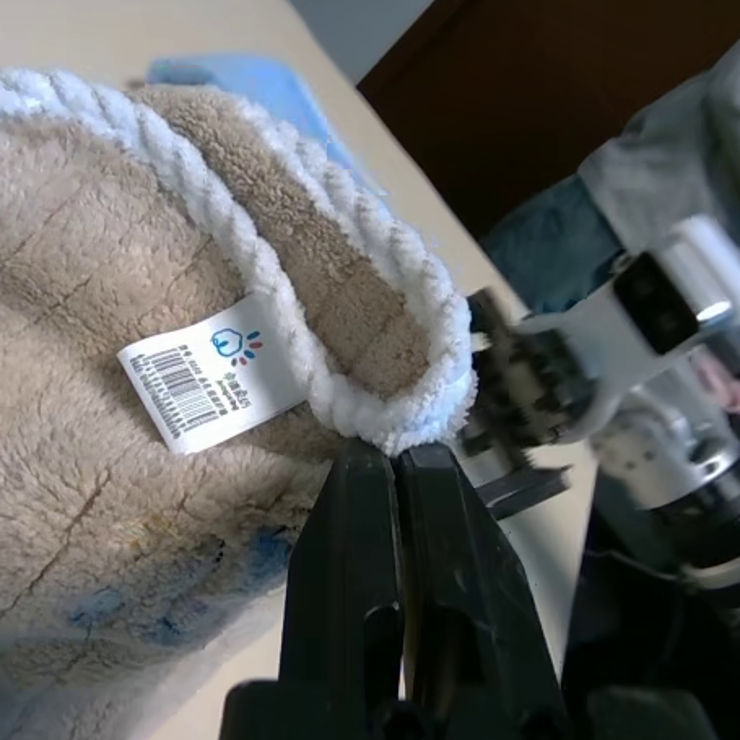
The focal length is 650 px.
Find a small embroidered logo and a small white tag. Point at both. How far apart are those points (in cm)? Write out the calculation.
Small embroidered logo: at (235, 345), depth ≈ 17.7 cm
Small white tag: at (213, 378), depth ≈ 17.7 cm
Offset in the image plane ≈ 1.1 cm
Depth offset = 17.7 - 17.7 = 0.0 cm
Distance = √(offset in the image plane² + depth offset²) = √(1.1² + 0.0²) = 1.1 cm
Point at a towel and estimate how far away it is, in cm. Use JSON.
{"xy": [21, 568], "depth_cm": 16.0}
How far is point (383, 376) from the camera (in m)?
0.166
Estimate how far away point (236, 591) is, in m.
0.168
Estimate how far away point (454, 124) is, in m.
1.685
